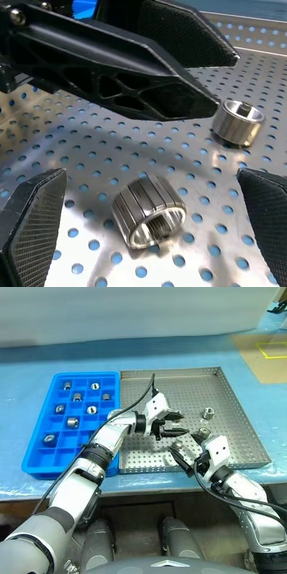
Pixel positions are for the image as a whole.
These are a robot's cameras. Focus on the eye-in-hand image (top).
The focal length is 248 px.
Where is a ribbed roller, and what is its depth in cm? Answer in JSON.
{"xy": [148, 211], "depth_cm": 11.8}
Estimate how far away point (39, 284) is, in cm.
7.0
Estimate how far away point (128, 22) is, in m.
0.127
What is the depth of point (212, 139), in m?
0.212
